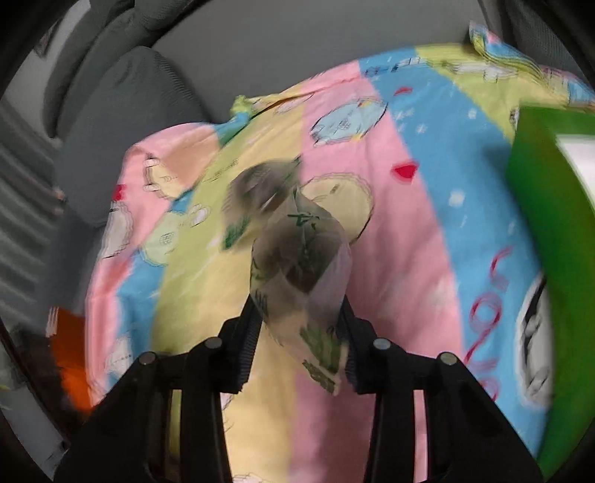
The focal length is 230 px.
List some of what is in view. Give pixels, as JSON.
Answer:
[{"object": "green box", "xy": [539, 222]}]

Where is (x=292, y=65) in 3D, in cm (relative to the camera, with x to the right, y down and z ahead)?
(-1.3, -37.3, 37.7)

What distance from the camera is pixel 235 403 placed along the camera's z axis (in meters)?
0.154

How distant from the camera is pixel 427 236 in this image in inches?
5.78

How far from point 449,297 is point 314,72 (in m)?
0.478

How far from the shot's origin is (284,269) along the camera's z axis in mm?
101

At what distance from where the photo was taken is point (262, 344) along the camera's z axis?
0.172m

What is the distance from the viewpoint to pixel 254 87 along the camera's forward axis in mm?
425

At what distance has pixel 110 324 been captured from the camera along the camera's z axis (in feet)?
0.948

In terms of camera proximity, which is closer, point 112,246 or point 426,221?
point 426,221

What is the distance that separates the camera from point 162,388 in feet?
0.199

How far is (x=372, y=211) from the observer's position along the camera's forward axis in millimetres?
182

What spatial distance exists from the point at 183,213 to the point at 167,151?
12.1cm

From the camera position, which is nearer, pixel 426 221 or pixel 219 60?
pixel 426 221

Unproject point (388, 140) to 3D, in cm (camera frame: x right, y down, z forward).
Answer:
(9.4, -10.6, 20.9)

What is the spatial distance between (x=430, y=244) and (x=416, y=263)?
0.70 inches

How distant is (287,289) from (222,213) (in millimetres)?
141

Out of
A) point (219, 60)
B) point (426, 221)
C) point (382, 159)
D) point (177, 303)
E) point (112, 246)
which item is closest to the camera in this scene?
point (426, 221)
